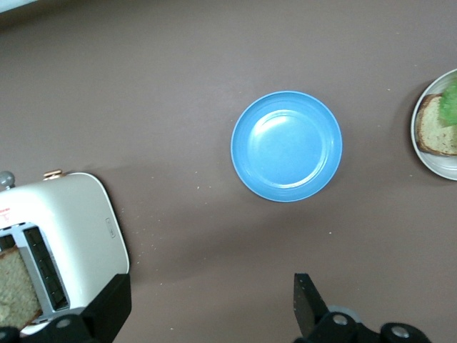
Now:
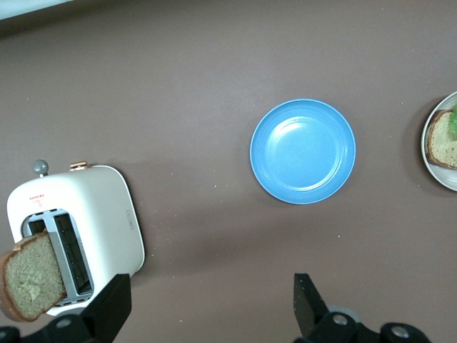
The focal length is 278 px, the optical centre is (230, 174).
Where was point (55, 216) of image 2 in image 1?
[24, 230]
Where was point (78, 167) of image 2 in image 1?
[53, 176]
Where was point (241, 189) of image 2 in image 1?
[225, 189]
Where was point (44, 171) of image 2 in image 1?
[10, 183]
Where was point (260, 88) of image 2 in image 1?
[238, 83]
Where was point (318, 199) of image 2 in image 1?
[305, 195]
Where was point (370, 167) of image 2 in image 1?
[359, 159]
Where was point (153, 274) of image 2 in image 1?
[140, 282]
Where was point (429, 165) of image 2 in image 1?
[420, 153]
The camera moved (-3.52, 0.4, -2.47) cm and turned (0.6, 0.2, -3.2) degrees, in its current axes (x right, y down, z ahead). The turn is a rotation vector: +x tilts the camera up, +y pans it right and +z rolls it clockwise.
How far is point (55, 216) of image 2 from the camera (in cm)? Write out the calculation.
Match in image 1: (24, 230)
Lens distortion: small
With the camera's turn undone = (24, 230) rotated by (-0.6, -0.2, 3.2) degrees = (19, 222)
Parallax in x = 19 - 55 = -36 px
Pixels from centre = 19 - 230 = -211 px
Depth = (focal length · move right - pixels from centre · move ahead) / parallax = (278 · (-3.52) - (-211) · (-2.47)) / (-36) = (-978.56 - 521.17) / (-36) = -1499.73 / (-36) = 41.7 cm
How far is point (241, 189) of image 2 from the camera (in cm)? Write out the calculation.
Match in image 1: (225, 189)
Lens distortion: small
With the camera's turn undone = (225, 189) rotated by (-0.6, -0.2, 3.2) degrees = (223, 192)
Parallax in x = 223 - 241 = -18 px
Pixels from centre = 223 - 230 = -7 px
Depth = (focal length · move right - pixels from centre · move ahead) / parallax = (278 · (-3.52) - (-7) · (-2.47)) / (-18) = (-978.56 - 17.29) / (-18) = -995.85 / (-18) = 55.3 cm
